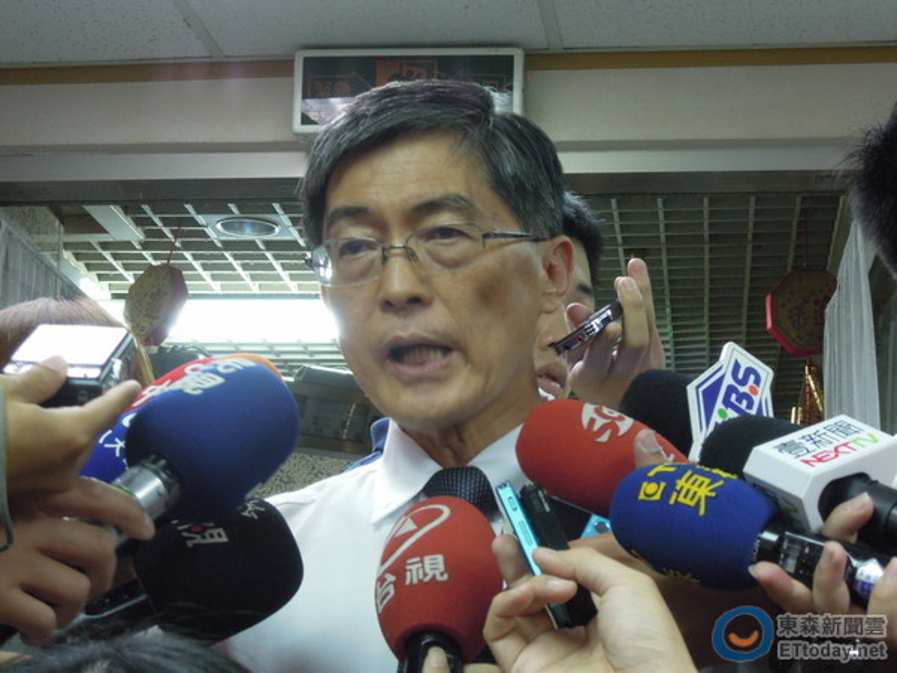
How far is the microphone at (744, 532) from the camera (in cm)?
135.1
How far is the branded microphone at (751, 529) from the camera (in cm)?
135.1
